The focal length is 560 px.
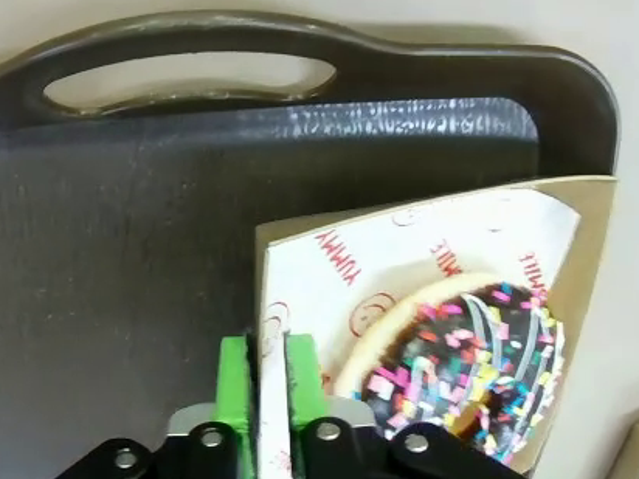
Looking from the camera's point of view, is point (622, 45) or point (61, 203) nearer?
point (61, 203)

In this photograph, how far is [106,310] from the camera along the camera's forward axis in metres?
0.189

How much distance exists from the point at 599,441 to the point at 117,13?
33.3 cm

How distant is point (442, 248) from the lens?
16.9 centimetres

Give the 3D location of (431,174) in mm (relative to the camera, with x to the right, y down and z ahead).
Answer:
(40, -22, 194)

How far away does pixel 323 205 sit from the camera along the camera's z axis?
0.190m

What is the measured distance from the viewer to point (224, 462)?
0.094 m

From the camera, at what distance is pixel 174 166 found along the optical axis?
0.173m

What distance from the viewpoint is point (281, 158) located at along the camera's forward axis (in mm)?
180

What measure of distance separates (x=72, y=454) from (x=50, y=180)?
4.88 inches

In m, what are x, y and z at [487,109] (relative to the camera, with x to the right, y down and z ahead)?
(0.060, -0.045, 0.188)

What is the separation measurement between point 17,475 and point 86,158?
15.5 centimetres

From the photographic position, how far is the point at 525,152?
0.199m

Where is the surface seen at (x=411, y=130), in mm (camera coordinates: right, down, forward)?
(31, -36, 185)

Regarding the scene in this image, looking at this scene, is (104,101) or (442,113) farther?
(442,113)

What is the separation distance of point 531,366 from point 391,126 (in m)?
0.095

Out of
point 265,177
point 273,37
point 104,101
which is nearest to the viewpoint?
point 273,37

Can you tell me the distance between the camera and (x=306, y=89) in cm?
16.9

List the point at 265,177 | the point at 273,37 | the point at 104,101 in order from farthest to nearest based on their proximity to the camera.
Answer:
the point at 265,177 → the point at 104,101 → the point at 273,37

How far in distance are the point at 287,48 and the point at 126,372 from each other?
0.135 m

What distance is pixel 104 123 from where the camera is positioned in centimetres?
16.2

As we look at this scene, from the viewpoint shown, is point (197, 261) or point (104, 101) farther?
point (197, 261)

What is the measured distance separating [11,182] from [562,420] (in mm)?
284
